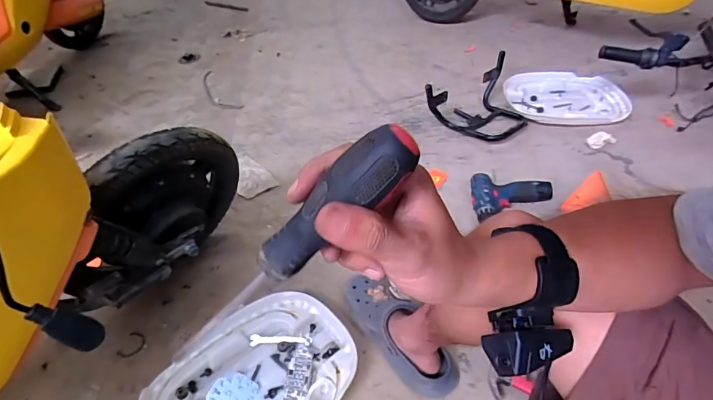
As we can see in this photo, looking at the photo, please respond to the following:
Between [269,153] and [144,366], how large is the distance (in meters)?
0.638

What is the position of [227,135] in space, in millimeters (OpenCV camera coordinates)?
(-390, -196, 1253)

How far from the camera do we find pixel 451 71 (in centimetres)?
154.7

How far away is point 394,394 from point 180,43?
1600 mm

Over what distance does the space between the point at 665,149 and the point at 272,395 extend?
1212 millimetres

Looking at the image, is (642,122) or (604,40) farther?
(604,40)

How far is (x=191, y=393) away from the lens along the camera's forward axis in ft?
2.315

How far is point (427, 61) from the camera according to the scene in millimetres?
1574

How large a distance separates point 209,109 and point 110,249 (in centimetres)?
89.2

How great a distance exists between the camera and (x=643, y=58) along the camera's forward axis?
1.144 m

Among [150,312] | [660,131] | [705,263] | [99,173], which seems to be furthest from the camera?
[660,131]

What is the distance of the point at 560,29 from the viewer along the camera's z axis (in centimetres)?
183.8

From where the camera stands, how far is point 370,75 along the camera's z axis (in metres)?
1.545

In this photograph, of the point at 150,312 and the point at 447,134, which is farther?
the point at 447,134

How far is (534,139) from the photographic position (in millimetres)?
1216

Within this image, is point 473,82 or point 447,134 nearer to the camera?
point 447,134

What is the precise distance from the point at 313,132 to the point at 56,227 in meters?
0.904

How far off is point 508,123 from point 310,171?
116.2cm

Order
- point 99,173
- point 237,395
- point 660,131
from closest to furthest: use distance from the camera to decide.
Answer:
point 237,395
point 99,173
point 660,131

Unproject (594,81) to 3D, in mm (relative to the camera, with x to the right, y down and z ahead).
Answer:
(818, -408, 1424)

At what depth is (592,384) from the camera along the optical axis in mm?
350

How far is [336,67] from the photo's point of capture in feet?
5.227

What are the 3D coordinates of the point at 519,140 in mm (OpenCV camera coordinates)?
(476, -174, 1208)
